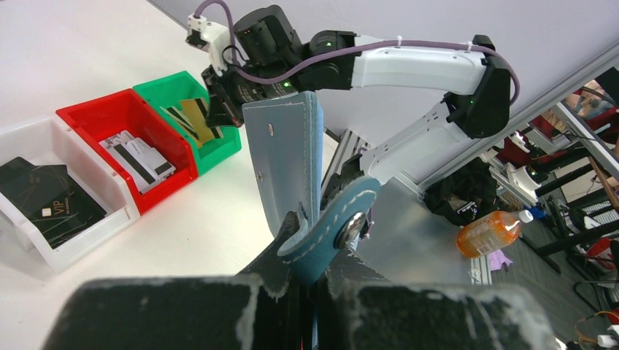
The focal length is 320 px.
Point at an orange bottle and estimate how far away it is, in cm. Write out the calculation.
Pixel: (493, 231)
Edge pixels: (458, 247), (530, 215)
Span in the image = sqrt((530 - 458)^2 + (247 - 215)^2) = 79 px
Actual span ≈ 20.3 cm
Depth = focal length * actual span / span in the image = 320 * 20.3 / 79 = 82.2 cm
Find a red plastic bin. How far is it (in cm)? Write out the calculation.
Pixel: (119, 112)
Edge pixels: (97, 98), (175, 191)
Span in the image = sqrt((175 - 97)^2 + (191 - 98)^2) = 121 px
Actual span ≈ 18.3 cm
Depth = focal length * actual span / span in the image = 320 * 18.3 / 121 = 48.4 cm
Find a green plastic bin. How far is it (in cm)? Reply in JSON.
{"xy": [174, 87], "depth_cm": 60.1}
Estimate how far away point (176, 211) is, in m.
0.531
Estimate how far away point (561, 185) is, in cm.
379.8
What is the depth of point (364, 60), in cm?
42.1
